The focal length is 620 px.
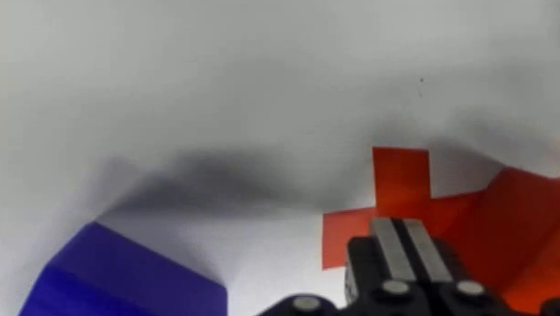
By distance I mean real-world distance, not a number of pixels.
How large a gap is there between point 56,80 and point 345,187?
9.6 cm

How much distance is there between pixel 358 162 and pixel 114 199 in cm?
7.9

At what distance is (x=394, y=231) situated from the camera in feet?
0.510

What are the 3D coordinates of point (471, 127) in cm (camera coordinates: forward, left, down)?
(20.2, -6.2, -1.0)

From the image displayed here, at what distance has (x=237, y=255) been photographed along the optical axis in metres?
0.200

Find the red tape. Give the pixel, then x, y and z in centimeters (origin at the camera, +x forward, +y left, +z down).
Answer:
(400, 177), at (20.2, -3.9, 0.6)

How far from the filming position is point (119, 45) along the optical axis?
0.191 meters

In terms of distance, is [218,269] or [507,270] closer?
[507,270]

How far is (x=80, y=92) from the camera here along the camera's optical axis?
0.628ft

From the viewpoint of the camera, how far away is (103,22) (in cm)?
19.0

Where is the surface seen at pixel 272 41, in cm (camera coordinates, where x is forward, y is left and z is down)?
(19.5, 0.2, -3.6)

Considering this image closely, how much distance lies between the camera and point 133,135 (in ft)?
0.636

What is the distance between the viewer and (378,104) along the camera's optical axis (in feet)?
0.654

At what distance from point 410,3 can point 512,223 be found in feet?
0.245

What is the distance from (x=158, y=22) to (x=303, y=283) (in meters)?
0.095

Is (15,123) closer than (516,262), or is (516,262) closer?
(516,262)

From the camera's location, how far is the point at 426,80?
0.655ft

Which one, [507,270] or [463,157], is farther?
[463,157]
